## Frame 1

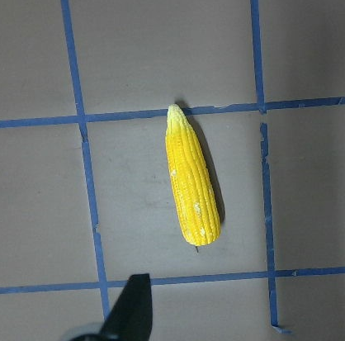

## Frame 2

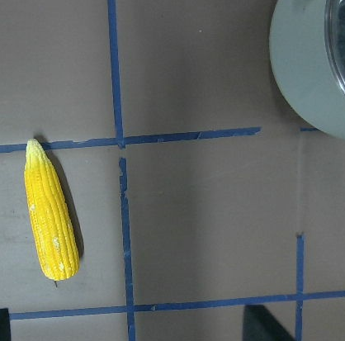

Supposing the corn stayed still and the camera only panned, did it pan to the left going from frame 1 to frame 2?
no
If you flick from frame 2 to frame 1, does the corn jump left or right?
right
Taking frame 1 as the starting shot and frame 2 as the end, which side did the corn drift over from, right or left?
right
